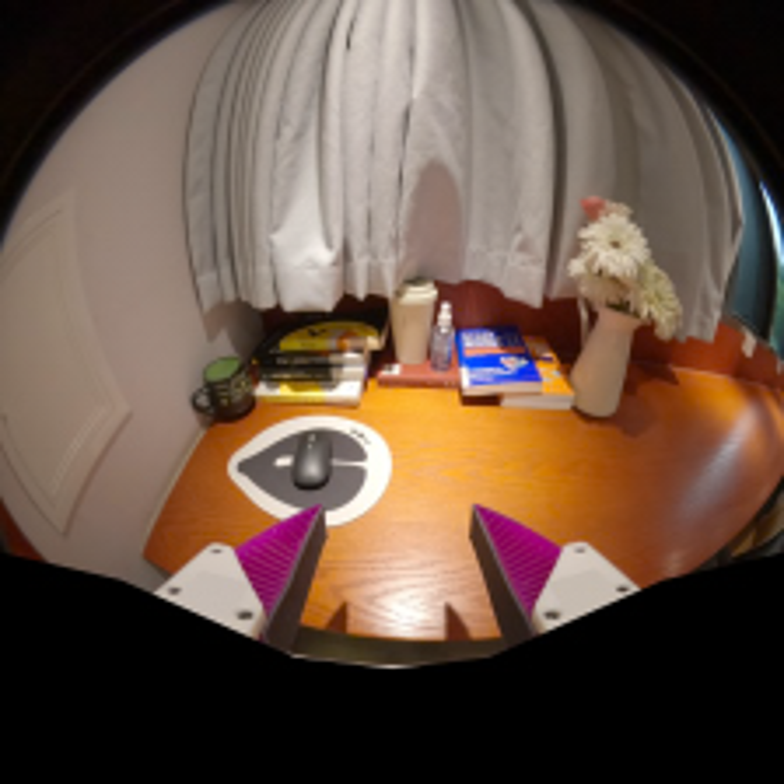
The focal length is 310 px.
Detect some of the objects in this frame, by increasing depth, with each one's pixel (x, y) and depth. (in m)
- white flower: [614, 246], 0.309 m
- white flower: [603, 292], 0.366 m
- white flower: [575, 267], 0.390 m
- black computer mouse: [313, 456], 0.433 m
- white and gray mouse pad: [362, 470], 0.440 m
- white flower vase: [600, 369], 0.464 m
- dark green mug: [229, 393], 0.492 m
- orange book: [558, 390], 0.512 m
- beige tumbler: [414, 302], 0.518 m
- clear spray bottle: [442, 337], 0.543 m
- blue book: [495, 358], 0.568 m
- red book: [393, 376], 0.588 m

